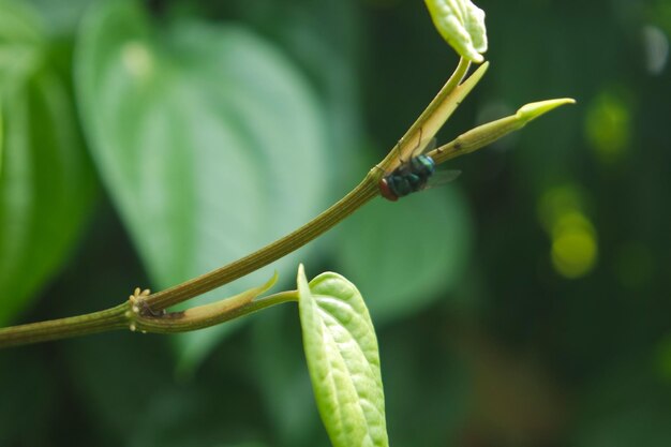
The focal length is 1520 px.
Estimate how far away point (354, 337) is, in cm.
18.3
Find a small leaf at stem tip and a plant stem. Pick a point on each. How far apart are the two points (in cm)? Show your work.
Small leaf at stem tip: pixel (540, 108), depth: about 17.4 cm
Plant stem: pixel (269, 249), depth: about 16.9 cm
Offset across the image: about 3.5 cm
Depth offset = 17.4 - 16.9 = 0.5 cm
Distance = sqrt(offset across the image^2 + depth offset^2) = sqrt(3.5^2 + 0.5^2) = 3.5 cm
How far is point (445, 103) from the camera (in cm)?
17.6
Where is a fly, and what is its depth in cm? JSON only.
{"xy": [414, 176], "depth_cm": 18.5}
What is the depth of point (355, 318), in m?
0.18
